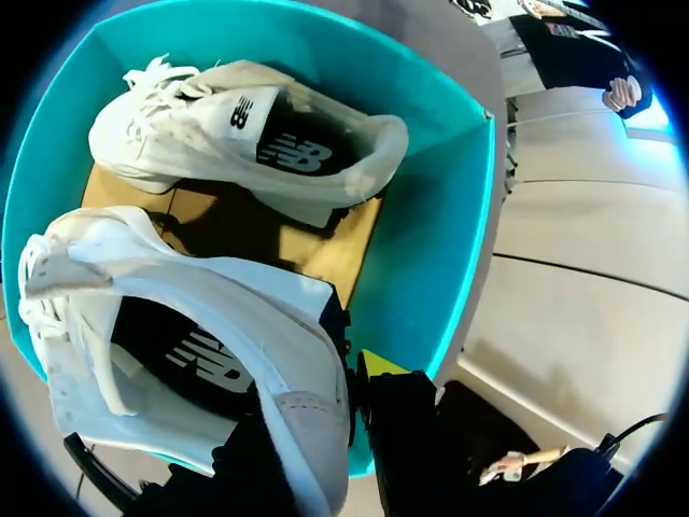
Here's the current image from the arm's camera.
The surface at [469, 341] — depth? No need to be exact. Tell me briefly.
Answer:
In camera coordinates, the surface at [469, 341] has a depth of 1214 millimeters.
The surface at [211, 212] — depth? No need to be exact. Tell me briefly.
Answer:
In camera coordinates, the surface at [211, 212] has a depth of 187 millimeters.
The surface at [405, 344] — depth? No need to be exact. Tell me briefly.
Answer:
In camera coordinates, the surface at [405, 344] has a depth of 147 millimeters.
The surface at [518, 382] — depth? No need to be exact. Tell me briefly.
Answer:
In camera coordinates, the surface at [518, 382] has a depth of 791 millimeters.
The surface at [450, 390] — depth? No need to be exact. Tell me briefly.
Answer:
In camera coordinates, the surface at [450, 390] has a depth of 990 millimeters.
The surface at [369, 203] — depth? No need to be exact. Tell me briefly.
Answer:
In camera coordinates, the surface at [369, 203] has a depth of 239 millimeters.
